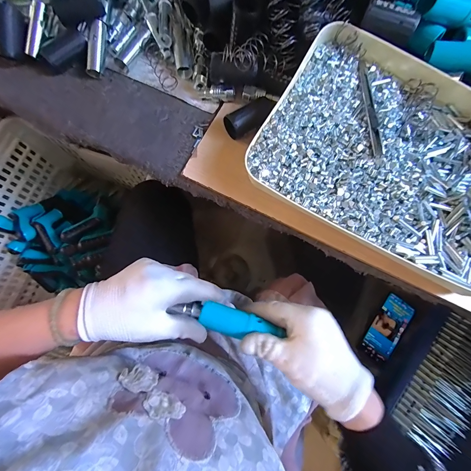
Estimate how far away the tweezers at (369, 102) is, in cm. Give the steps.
Edges: (360, 59), (378, 157)
Actual span across the view ≈ 11.9 cm
Apparent span = √((378 - 360)² + (157 - 59)²) = 100 px
Focal length ≈ 260 px
Depth = focal length · actual span / apparent span = 260 · 11.9 / 100 = 30.9 cm
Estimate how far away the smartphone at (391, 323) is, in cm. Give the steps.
Edges: (403, 300), (370, 357)
Actual span across the view ≈ 15.3 cm
Apparent span = √((403 - 370)² + (357 - 300)²) = 66 px
Depth = focal length · actual span / apparent span = 260 · 15.3 / 66 = 60.3 cm
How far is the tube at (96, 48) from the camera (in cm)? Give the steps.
Edges: (98, 19), (94, 77)
Actual span across the view ≈ 8.3 cm
Apparent span = √((98 - 94)² + (77 - 19)²) = 58 px
Depth = focal length · actual span / apparent span = 260 · 8.3 / 58 = 37.2 cm
